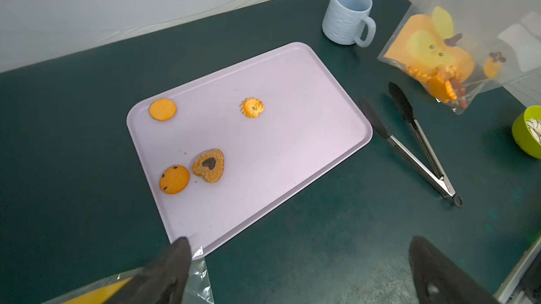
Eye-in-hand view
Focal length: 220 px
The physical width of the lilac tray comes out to 27 centimetres.
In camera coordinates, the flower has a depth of 42 centimetres.
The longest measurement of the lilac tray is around 39 centimetres.
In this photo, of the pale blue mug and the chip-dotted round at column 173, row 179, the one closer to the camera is the chip-dotted round.
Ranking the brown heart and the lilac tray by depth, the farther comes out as the lilac tray.
